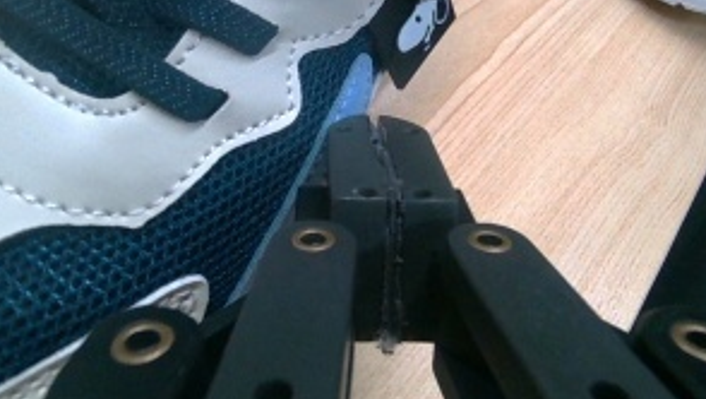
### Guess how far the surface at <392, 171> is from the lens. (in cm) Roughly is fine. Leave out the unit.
9

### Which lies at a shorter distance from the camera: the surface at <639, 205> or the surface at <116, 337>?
surface at <116, 337>

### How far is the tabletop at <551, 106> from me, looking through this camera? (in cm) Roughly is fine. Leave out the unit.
19

